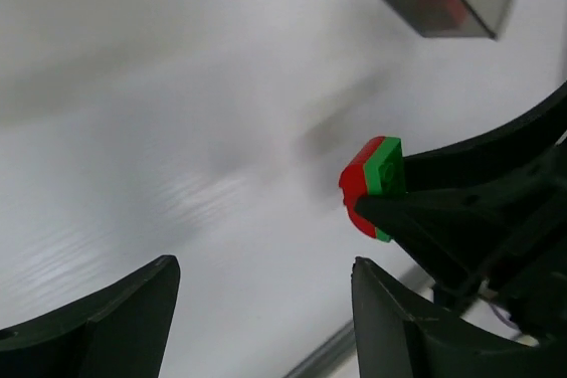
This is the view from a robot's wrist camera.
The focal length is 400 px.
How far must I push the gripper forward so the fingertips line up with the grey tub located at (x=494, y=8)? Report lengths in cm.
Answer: 23.5
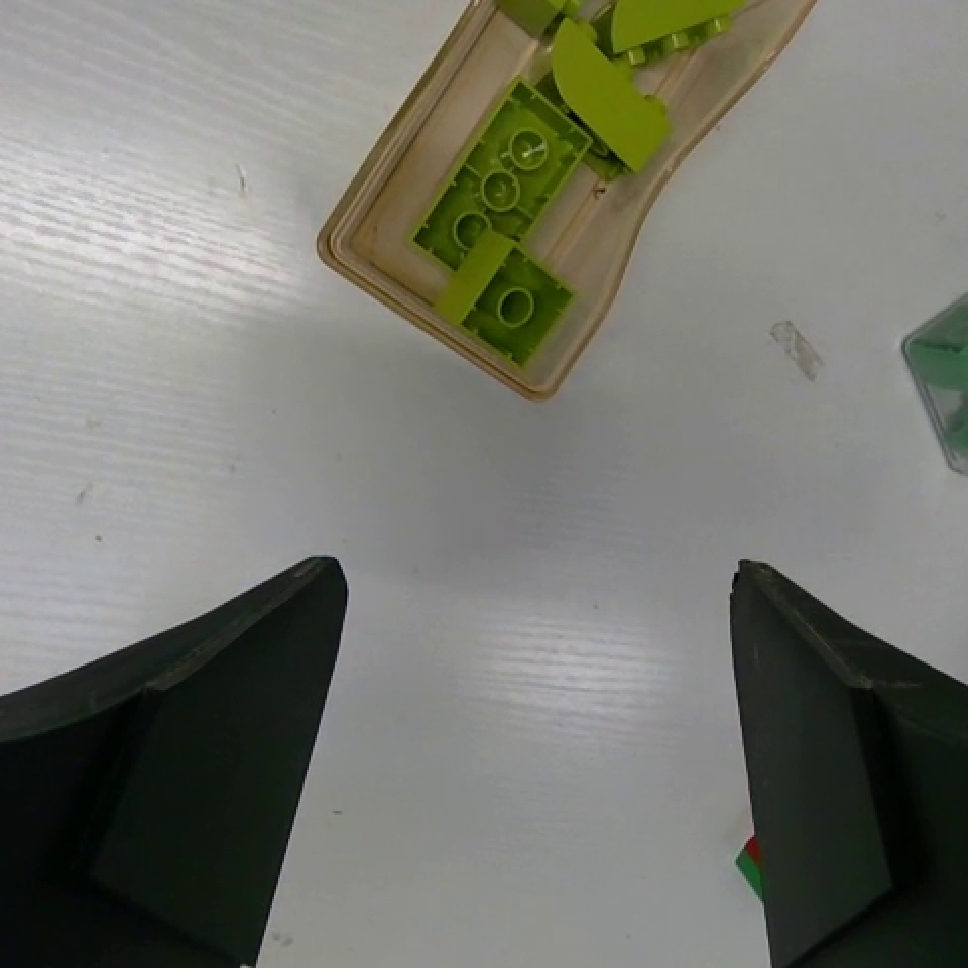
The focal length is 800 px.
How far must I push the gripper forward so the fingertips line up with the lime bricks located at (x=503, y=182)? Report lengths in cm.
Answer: 16.6
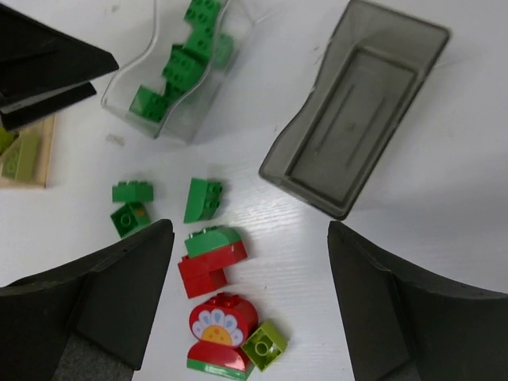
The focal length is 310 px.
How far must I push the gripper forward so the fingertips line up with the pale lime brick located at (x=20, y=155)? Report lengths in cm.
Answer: 19.4
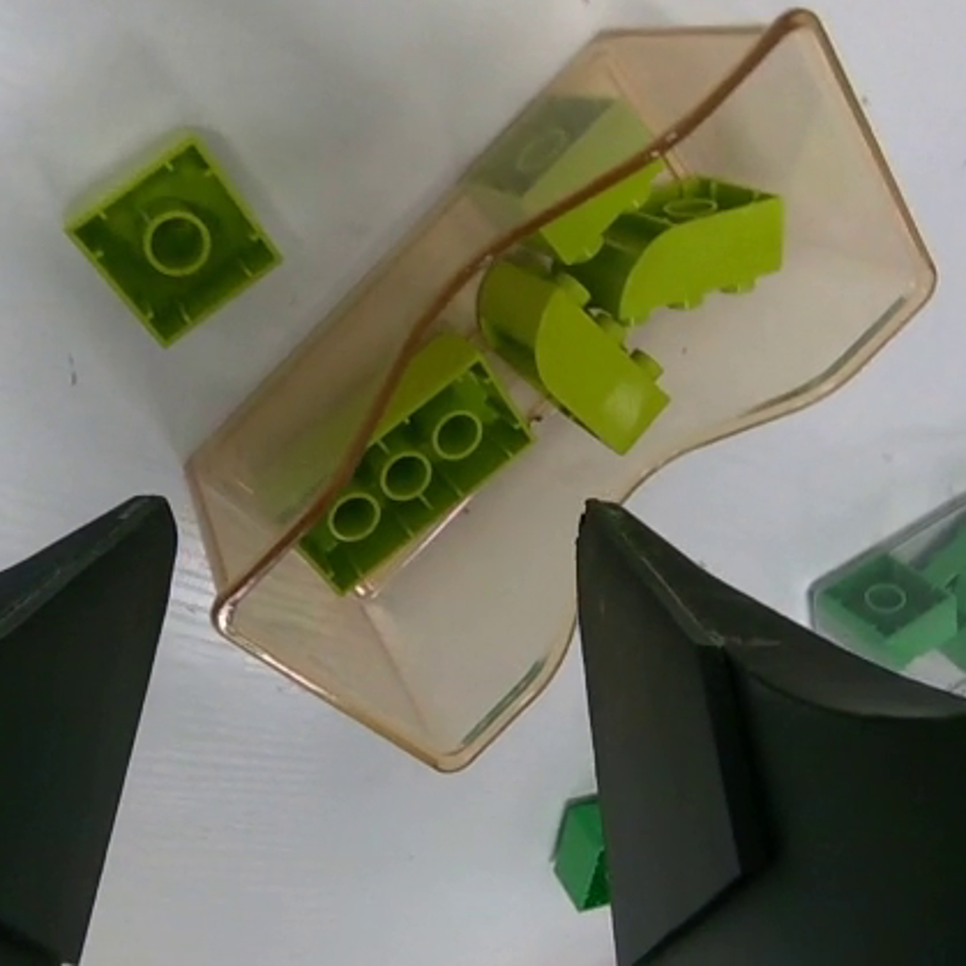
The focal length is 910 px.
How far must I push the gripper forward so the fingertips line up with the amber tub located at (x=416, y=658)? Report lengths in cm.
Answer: 2.1
